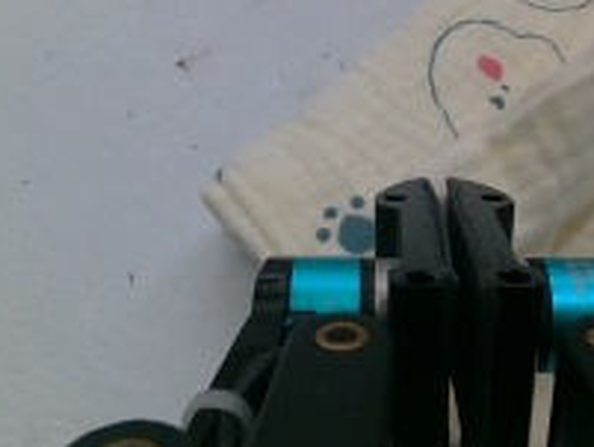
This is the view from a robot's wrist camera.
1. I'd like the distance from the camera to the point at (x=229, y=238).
The distance from the camera to the point at (x=229, y=238) is 179 mm.
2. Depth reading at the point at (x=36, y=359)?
The range from the camera to the point at (x=36, y=359) is 170 mm.
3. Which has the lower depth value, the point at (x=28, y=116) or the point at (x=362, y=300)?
Measured from the camera, the closer of the point at (x=28, y=116) and the point at (x=362, y=300) is the point at (x=362, y=300).
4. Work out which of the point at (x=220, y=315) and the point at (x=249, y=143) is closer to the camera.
The nearer to the camera, of the point at (x=220, y=315) and the point at (x=249, y=143), is the point at (x=220, y=315).
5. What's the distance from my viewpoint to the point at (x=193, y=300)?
Looking through the camera, the point at (x=193, y=300) is about 170 mm away.
